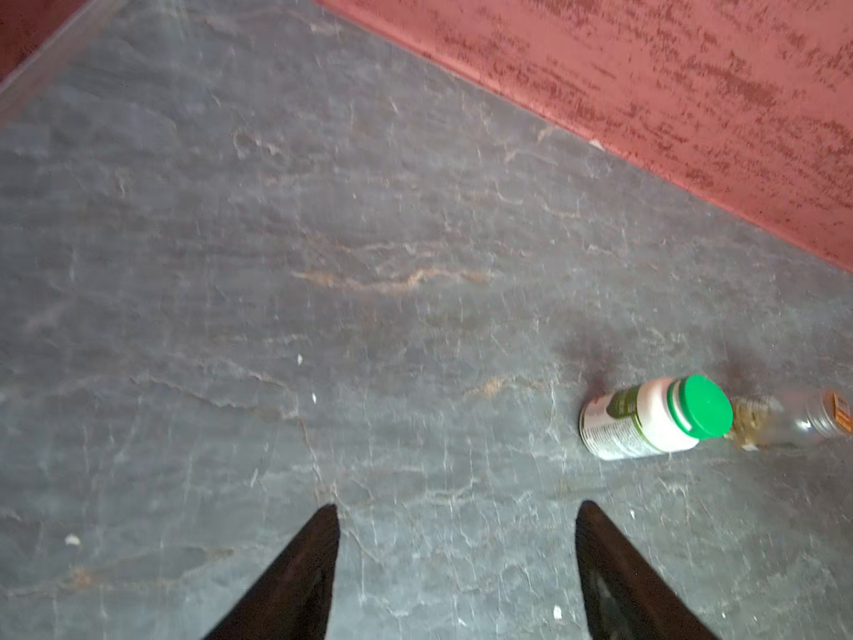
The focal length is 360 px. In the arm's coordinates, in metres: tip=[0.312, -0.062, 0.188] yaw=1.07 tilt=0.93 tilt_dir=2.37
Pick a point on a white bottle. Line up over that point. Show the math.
White bottle: pixel (653, 417)
Where the gripper would land: (364, 504)
Offset right in the picture ≈ 0.188 m
Offset up in the picture ≈ 0.050 m
Picture right, in the arm's axes = (cos(yaw), sin(yaw)) = (cos(1.07), sin(1.07)) = (0.480, 0.877)
Picture up, in the arm's axes = (-sin(yaw), cos(yaw)) = (-0.877, 0.480)
Move = offset right × picture right + offset up × picture up = 0.188 × (0.480, 0.877) + 0.050 × (-0.877, 0.480) = (0.046, 0.189) m
Target = tip + move = (0.312, -0.062) + (0.046, 0.189) = (0.358, 0.127) m
Length of the move = √(0.046² + 0.189²) = 0.195 m
Lined up before the move (within 0.02 m)? 0.195 ≥ 0.02, so no
